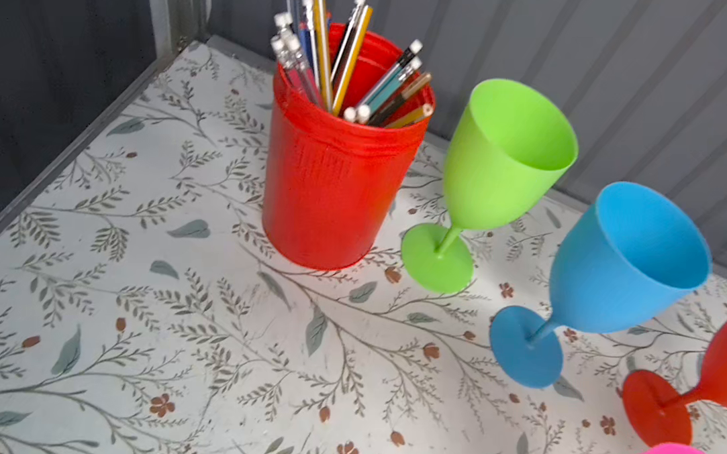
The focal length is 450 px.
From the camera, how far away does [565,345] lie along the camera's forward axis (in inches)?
16.21

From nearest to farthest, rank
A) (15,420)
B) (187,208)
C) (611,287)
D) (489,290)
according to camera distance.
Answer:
(611,287), (15,420), (187,208), (489,290)

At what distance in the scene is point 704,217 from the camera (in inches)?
20.87

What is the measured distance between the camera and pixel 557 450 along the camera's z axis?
35.2cm

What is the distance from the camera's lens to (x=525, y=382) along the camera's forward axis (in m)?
0.379

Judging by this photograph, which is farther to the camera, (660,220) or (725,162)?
(725,162)

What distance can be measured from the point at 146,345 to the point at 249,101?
0.842ft

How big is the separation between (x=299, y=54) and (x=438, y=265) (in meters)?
0.222

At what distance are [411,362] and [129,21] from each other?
16.56 inches

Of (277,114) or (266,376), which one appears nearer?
(277,114)

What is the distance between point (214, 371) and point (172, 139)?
0.699ft

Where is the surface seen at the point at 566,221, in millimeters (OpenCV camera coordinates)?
(240, -5, 511)

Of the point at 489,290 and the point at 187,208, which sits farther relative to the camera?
the point at 489,290

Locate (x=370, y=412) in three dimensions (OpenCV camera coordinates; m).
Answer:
(0.006, 0.131, 0.337)

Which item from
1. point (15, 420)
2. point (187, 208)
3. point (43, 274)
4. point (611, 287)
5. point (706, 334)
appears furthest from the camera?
point (706, 334)

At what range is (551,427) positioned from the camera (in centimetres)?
36.2

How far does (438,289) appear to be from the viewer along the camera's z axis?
41.3 cm

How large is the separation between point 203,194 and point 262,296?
106mm

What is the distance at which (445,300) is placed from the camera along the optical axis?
0.409 meters

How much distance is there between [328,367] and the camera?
0.349 m

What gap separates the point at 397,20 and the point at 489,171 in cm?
26.4

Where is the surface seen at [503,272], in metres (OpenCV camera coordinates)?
(0.143, 0.044, 0.444)

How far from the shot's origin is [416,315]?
39.3 cm
